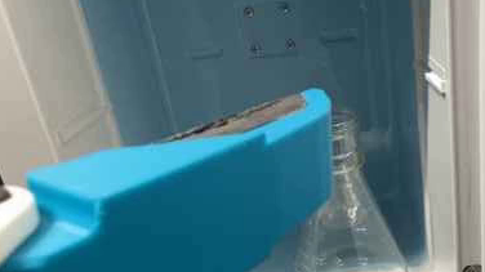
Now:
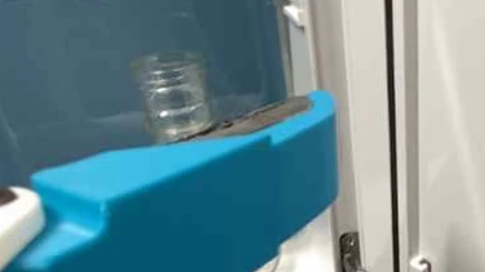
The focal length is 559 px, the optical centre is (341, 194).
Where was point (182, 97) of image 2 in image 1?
[338, 145]
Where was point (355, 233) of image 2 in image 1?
[478, 266]
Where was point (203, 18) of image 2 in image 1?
[345, 73]
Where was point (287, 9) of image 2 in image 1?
[428, 76]
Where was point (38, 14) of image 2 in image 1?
[215, 71]
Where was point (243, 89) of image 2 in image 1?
[374, 132]
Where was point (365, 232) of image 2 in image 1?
out of view
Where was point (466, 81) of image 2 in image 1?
out of view
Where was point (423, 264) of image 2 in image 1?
out of view
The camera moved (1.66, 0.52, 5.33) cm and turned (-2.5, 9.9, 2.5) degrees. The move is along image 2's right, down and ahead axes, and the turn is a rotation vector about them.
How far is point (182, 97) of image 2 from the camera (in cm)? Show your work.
In image 1: (338, 145)
Lens distortion: small
Corrected for the turn = (338, 145) rotated by (2.5, -9.9, -2.5) degrees = (237, 122)
Shift in x = 237 - 182 = 55 px
Pixels from centre = 237 - 341 = -104 px
Depth = (focal length * move right - pixels from centre * move ahead) / shift = (559 * 1.66 - (-104) * 5.33) / 55 = (927.94 - (-554.32)) / 55 = 1482.26 / 55 = 27.0 cm
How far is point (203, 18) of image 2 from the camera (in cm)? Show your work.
In image 1: (345, 73)
Lens distortion: small
Corrected for the turn = (345, 73) rotated by (2.5, -9.9, -2.5) degrees = (241, 47)
Shift in x = 241 - 203 = 38 px
Pixels from centre = 241 - 341 = -100 px
Depth = (focal length * move right - pixels from centre * move ahead) / shift = (559 * 1.66 - (-100) * 5.33) / 38 = (927.94 - (-533)) / 38 = 1460.94 / 38 = 38.4 cm
